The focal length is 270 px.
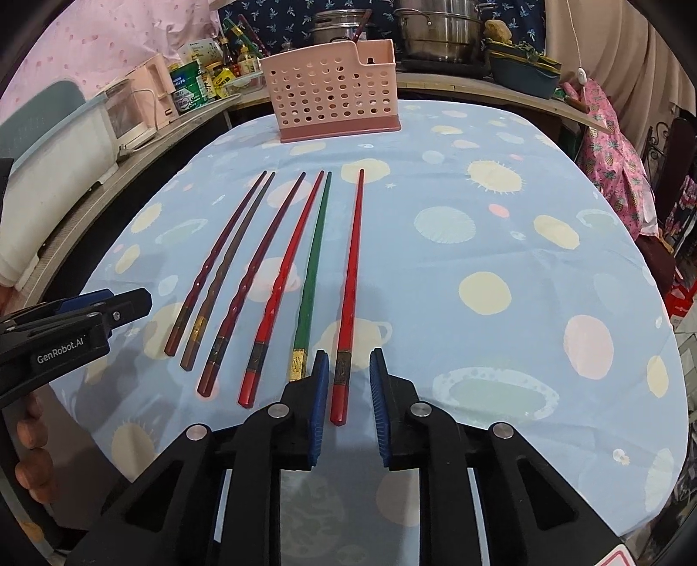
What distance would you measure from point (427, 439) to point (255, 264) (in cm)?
17.7

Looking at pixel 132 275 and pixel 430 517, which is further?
pixel 132 275

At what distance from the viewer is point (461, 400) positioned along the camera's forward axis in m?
0.121

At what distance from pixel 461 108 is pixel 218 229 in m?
0.497

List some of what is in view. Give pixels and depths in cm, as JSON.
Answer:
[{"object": "green chopstick", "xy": [314, 261], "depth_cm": 19.2}]

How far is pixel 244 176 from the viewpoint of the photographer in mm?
308

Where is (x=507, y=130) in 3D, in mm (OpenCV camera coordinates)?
(258, -267, 328)

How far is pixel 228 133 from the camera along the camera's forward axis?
48.9 centimetres

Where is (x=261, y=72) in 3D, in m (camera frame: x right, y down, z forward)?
(-0.294, -0.726, 0.633)

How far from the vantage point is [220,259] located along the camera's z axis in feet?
0.697

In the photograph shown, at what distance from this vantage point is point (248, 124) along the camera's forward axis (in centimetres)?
51.5

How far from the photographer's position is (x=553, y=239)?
6.90 inches

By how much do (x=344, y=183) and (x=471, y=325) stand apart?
7.24 inches

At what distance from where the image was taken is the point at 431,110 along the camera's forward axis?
1.315ft

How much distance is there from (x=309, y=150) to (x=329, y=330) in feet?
0.885

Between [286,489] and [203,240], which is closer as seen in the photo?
[286,489]

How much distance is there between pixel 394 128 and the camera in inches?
13.31

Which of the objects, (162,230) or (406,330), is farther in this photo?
(162,230)
